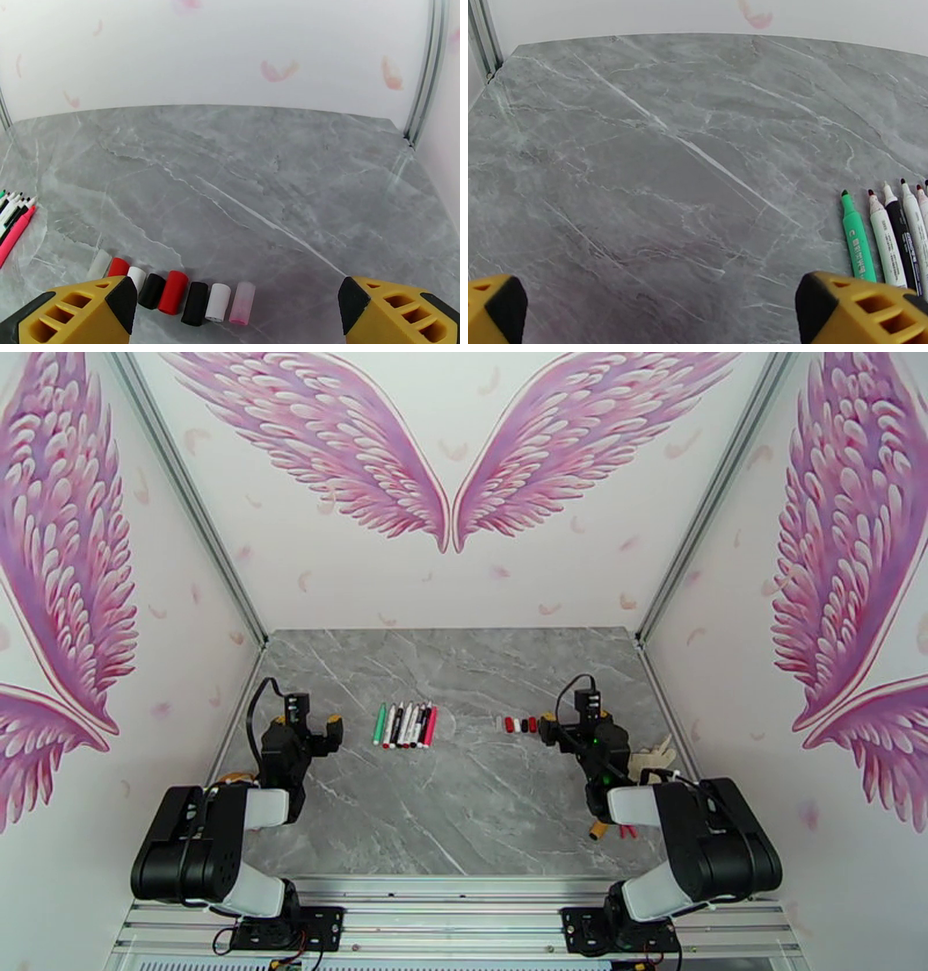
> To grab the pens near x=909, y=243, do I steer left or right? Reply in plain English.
Relative to my fingers, the pens near x=909, y=243 is on my right.
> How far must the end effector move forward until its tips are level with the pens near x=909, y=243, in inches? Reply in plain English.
Counting only the direction the gripper points, the pens near x=909, y=243 is ahead of the jaw tips by 2.3 inches.
